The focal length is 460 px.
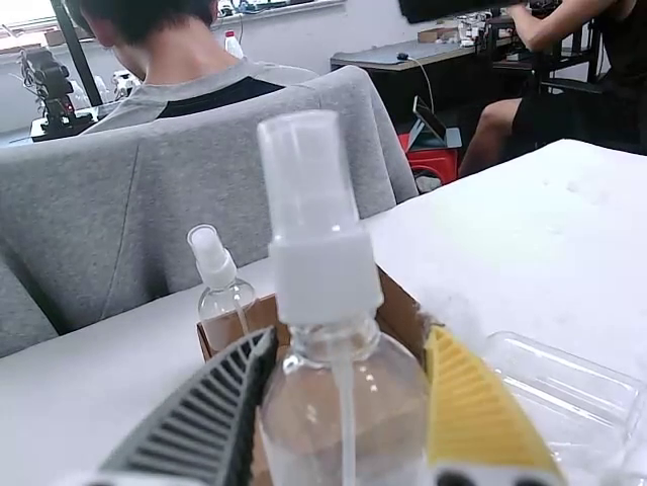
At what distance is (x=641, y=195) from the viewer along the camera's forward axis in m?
0.523

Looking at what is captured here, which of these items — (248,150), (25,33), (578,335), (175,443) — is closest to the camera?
(175,443)

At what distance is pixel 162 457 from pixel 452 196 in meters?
0.587

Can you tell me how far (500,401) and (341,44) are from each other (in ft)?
8.884

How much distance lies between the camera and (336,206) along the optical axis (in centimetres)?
9.3

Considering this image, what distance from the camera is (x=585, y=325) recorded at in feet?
1.216

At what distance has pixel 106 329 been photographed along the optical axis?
0.505 m

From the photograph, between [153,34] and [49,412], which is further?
[153,34]

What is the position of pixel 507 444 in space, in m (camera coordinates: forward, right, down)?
(0.079, 0.032, 0.034)

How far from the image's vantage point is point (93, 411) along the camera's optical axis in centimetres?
39.6

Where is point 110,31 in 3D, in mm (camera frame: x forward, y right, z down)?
(565, -263, -265)

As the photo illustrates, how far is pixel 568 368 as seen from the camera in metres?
0.341

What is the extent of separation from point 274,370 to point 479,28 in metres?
2.204

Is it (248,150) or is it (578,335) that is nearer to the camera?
(578,335)

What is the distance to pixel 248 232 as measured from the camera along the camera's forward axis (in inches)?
21.30

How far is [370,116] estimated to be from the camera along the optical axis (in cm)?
57.1

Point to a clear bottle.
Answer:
(339, 406)

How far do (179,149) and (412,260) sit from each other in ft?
0.905
